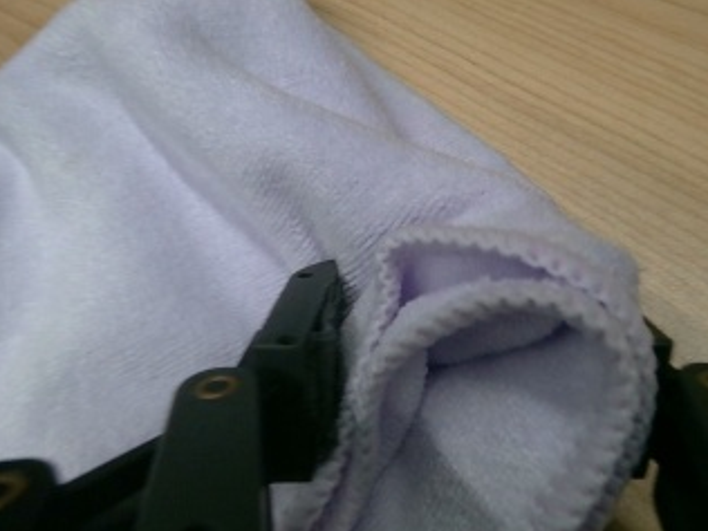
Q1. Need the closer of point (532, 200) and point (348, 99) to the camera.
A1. point (532, 200)

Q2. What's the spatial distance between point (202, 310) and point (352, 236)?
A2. ~0.048 m

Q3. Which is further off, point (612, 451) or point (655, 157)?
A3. point (655, 157)

